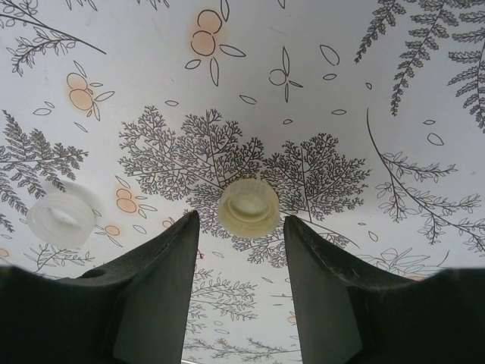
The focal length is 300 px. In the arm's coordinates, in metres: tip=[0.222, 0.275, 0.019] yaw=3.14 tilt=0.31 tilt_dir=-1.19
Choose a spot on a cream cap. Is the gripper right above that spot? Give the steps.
Cream cap: pixel (248, 206)
Where the gripper would land: (240, 219)
Error right in the picture ≈ 0.004 m
Error up in the picture ≈ 0.008 m
Picture right, in the arm's axes = (cos(yaw), sin(yaw)) = (cos(3.14), sin(3.14)) = (-1.000, 0.002)
Picture up, in the arm's axes = (-sin(yaw), cos(yaw)) = (-0.002, -1.000)
Move = error right × picture right + error up × picture up = 0.004 × (-1.000, 0.002) + 0.008 × (-0.002, -1.000) = (-0.004, -0.008) m
Goal = tip + move = (0.222, 0.275) + (-0.004, -0.008) = (0.218, 0.267) m
Distance to move = √((-0.004)² + (-0.008)²) = 0.009 m
Lined up (within 0.02 m)? 0.009 < 0.02, so yes
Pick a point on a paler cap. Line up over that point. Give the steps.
Paler cap: pixel (61, 219)
Where the gripper would land: (240, 219)
Error right in the picture ≈ -0.101 m
Error up in the picture ≈ -0.010 m
Picture right, in the arm's axes = (cos(yaw), sin(yaw)) = (cos(3.14), sin(3.14)) = (-1.000, 0.002)
Picture up, in the arm's axes = (-sin(yaw), cos(yaw)) = (-0.002, -1.000)
Move = error right × picture right + error up × picture up = -0.101 × (-1.000, 0.002) + (-0.010) × (-0.002, -1.000) = (0.101, 0.010) m
Goal = tip + move = (0.222, 0.275) + (0.101, 0.010) = (0.323, 0.285) m
Distance to move = √(0.101² + 0.010²) = 0.101 m
Already lined up (within 0.02 m)? 0.101 ≥ 0.02, so no
